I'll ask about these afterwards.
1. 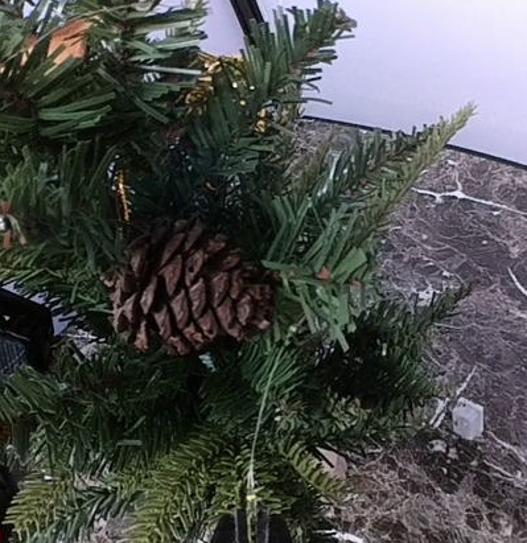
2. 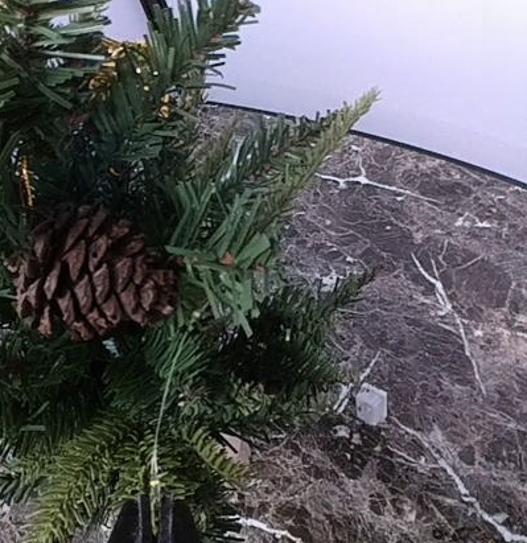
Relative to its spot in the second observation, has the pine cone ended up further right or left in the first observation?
right
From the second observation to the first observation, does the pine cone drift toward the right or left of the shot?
right
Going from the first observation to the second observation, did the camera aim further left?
no
